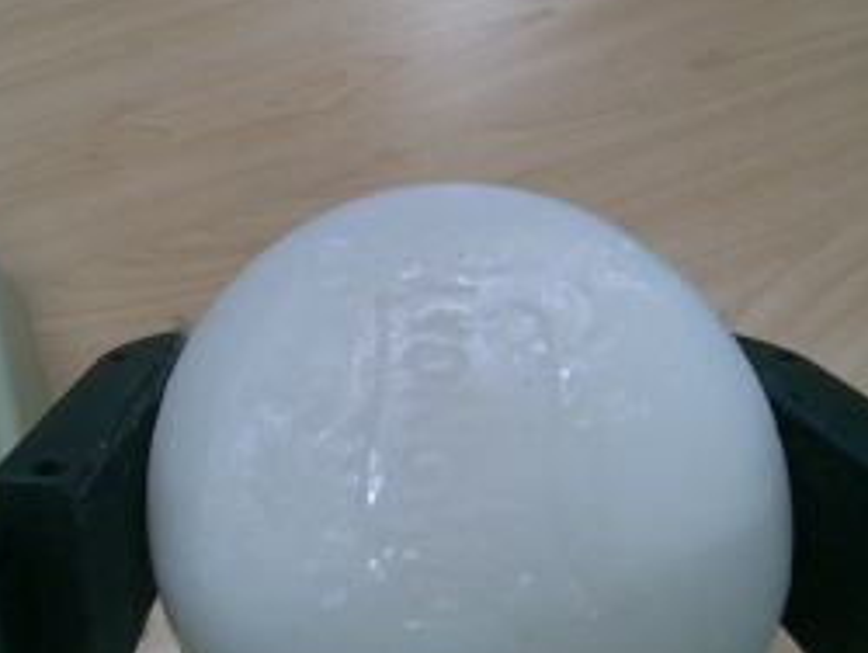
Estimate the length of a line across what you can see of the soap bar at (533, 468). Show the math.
True span ≈ 6.1 cm
Endpoints: (151, 468), (782, 468)
Span in the image = 782 − 151 = 631 px
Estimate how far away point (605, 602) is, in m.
0.063
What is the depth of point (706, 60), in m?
0.308
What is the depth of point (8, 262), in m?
0.256
